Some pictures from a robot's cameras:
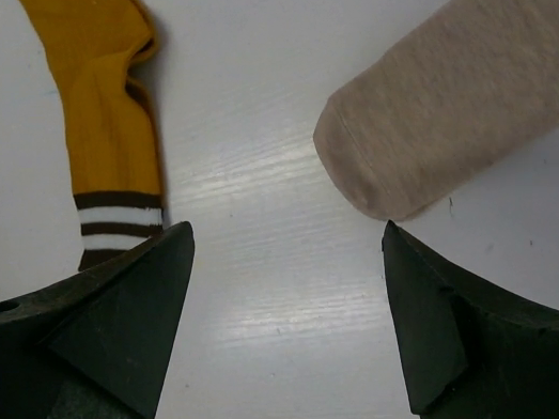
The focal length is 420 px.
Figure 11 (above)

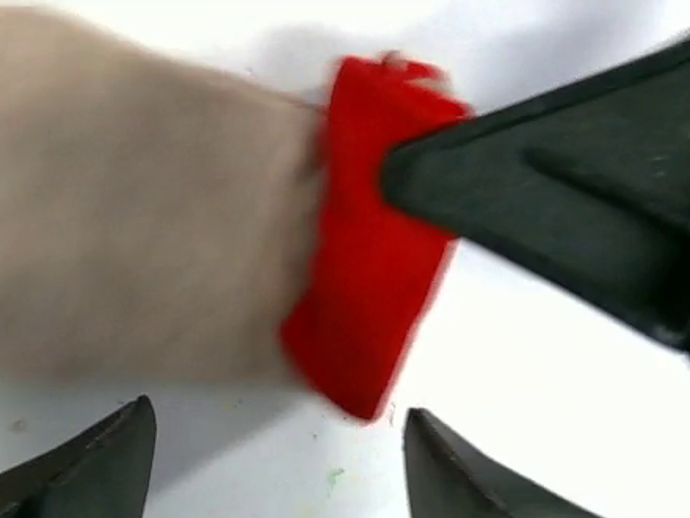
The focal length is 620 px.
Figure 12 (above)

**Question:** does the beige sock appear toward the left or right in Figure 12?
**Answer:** left

